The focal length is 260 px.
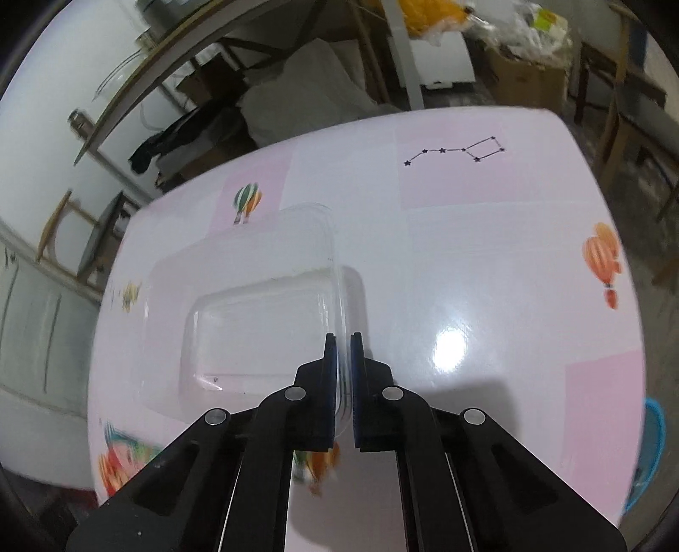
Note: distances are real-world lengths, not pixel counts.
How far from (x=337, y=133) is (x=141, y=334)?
0.277 meters

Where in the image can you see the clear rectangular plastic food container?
(259, 323)

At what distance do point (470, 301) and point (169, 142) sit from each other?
1028 millimetres

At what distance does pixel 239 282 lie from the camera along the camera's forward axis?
0.568 ft

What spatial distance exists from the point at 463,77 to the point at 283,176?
1.177 metres

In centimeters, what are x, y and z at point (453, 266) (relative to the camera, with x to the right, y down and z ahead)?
(5.4, -0.7, 12.6)

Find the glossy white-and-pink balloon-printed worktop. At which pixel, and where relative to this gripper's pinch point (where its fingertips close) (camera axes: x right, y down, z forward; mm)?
(488, 255), offset (72, -50, -8)

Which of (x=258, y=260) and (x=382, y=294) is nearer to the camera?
(x=382, y=294)

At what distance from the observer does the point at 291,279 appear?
158mm

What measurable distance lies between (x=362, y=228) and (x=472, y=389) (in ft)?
0.354

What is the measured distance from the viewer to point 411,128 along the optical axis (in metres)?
0.180

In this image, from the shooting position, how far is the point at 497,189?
0.133 meters

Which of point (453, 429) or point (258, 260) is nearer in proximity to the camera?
point (453, 429)

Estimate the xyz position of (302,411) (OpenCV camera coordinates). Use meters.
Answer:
(-0.014, 0.039, 0.071)

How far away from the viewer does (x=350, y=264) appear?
0.148 m

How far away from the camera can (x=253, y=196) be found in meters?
0.212

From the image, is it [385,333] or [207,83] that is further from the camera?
[207,83]

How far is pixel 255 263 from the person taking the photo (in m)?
0.175

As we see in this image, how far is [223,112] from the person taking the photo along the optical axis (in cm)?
73.6
